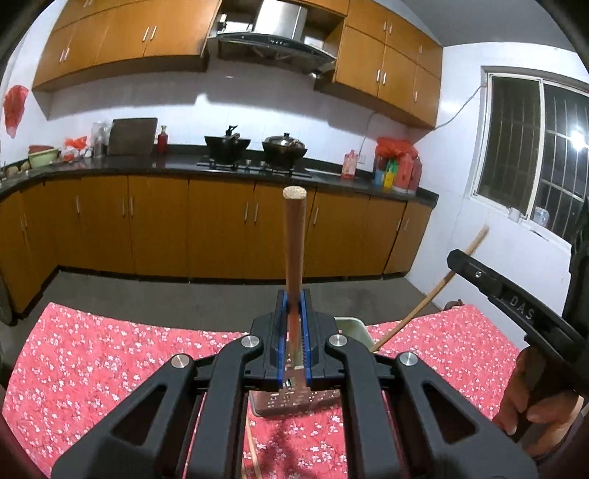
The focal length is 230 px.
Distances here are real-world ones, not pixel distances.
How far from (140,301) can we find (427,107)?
2.710 m

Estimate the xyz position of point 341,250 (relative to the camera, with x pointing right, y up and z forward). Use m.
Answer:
(0.345, -0.083, 1.642)

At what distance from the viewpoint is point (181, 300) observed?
49.32 inches

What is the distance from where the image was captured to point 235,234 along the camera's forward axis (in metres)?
1.350

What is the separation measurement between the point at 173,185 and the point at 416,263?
2096 millimetres

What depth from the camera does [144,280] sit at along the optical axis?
1.298 meters

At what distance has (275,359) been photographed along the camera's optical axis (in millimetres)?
68

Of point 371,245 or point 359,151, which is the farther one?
point 359,151

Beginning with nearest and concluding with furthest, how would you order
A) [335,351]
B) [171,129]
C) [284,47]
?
[335,351] → [284,47] → [171,129]

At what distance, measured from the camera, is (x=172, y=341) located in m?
0.321

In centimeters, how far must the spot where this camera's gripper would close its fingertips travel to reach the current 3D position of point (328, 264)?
156.0

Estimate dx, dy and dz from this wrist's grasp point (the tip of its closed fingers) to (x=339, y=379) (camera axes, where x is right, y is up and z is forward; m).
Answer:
(0.015, -0.010, -0.069)

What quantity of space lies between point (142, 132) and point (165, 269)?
3.479 feet

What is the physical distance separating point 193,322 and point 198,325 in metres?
0.042

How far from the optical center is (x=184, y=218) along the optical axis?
3.961ft

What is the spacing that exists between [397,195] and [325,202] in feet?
2.084

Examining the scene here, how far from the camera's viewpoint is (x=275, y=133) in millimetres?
1677

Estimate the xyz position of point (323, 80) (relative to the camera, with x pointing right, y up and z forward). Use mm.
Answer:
(226, 1233, 1450)

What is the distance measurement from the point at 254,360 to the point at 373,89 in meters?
1.864

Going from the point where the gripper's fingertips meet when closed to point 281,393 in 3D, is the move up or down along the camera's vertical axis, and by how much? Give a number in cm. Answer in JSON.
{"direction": "down", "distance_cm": 14.2}

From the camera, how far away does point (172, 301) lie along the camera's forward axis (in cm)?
121.7

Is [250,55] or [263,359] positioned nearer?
[263,359]

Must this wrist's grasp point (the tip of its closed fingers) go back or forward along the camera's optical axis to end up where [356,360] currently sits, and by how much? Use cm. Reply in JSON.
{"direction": "back", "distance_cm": 6.7}

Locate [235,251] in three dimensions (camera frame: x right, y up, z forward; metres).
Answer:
(-0.371, -0.078, 1.401)

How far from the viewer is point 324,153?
186.7 centimetres

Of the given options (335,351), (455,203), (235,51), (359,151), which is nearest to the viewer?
(335,351)
